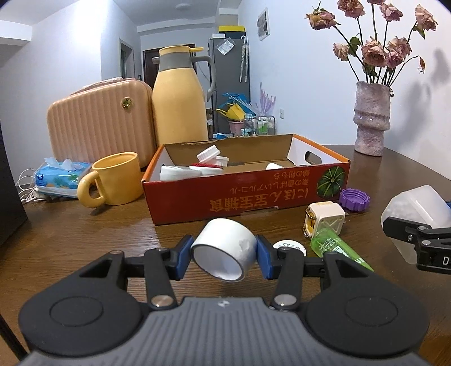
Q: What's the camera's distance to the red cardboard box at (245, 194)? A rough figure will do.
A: About 29 centimeters.
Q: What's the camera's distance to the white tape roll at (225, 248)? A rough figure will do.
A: About 12 centimeters.
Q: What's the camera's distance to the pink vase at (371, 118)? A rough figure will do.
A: About 51 centimeters.
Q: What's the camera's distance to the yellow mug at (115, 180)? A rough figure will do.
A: About 34 centimeters.
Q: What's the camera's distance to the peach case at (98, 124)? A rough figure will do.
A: About 44 centimeters.
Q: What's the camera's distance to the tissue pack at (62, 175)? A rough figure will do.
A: About 36 centimeters.
